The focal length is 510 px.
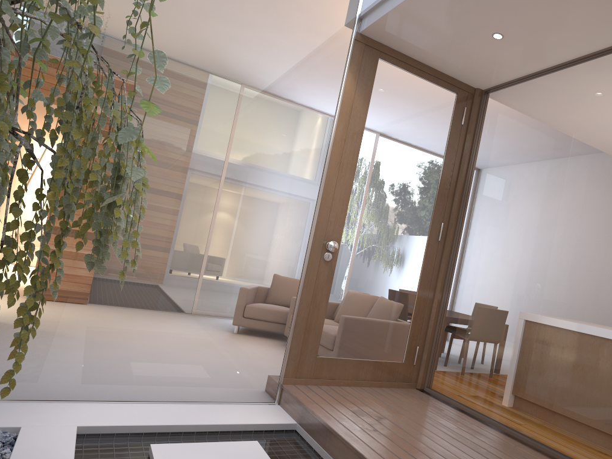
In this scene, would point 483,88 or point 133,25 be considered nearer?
point 133,25

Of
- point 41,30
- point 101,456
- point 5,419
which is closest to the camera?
point 41,30

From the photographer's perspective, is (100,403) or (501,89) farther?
(501,89)

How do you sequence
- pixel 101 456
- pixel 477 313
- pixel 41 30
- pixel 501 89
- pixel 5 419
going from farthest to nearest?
pixel 501 89
pixel 477 313
pixel 5 419
pixel 101 456
pixel 41 30

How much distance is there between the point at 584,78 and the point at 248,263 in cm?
244

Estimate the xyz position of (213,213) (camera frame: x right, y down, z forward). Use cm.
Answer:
(-54, -9, 338)

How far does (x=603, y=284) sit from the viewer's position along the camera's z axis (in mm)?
2480

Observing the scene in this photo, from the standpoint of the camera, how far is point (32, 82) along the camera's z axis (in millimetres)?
3106

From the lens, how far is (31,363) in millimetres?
3107

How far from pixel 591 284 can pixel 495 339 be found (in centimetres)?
85

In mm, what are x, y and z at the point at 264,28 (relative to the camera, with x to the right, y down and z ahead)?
(-253, -1254, 3471)

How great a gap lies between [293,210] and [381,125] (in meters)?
0.90

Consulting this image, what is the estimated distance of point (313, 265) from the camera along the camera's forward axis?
3.58 metres

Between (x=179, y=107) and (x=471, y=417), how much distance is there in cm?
271

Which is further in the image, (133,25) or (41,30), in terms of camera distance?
(133,25)

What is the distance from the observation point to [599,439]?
7.52ft

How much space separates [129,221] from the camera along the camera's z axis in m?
1.47

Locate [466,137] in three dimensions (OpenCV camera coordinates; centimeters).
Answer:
(125, -75, 397)

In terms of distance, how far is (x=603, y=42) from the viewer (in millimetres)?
2792

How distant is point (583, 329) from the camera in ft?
8.34

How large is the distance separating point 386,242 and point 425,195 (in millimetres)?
494

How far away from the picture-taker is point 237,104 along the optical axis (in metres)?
3.42

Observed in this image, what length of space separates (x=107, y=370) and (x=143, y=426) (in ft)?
1.55
